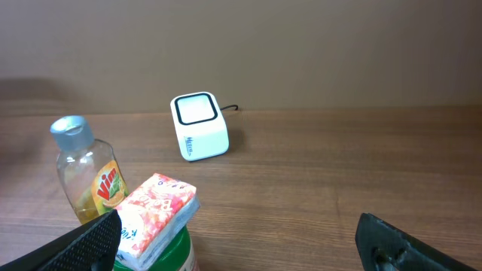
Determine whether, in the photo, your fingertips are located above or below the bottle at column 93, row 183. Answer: below
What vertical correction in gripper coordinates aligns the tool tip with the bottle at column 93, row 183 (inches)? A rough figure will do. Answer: 3 in down
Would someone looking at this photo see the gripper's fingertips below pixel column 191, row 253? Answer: no
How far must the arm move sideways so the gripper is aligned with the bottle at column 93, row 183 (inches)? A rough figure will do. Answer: 6 in left
